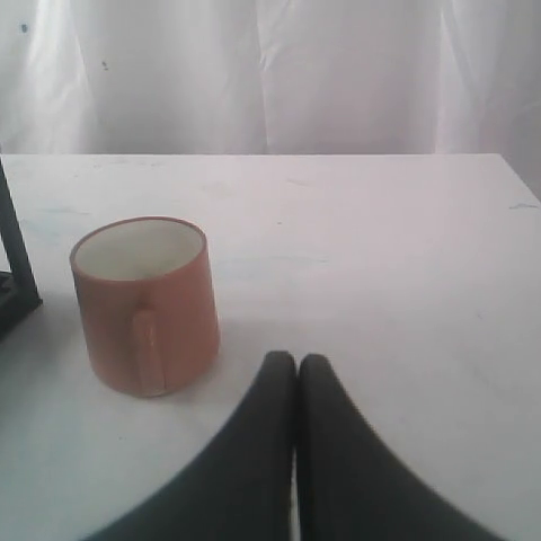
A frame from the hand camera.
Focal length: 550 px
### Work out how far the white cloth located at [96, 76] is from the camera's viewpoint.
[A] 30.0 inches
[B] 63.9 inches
A

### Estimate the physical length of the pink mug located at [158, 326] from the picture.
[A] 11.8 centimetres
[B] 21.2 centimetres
A

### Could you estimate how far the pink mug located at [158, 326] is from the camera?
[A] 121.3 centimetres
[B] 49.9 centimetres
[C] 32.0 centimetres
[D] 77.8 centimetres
C

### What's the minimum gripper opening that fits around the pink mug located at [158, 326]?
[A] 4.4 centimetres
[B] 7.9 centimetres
B

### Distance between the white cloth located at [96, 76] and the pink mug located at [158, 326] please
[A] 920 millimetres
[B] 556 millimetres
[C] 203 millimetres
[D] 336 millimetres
B

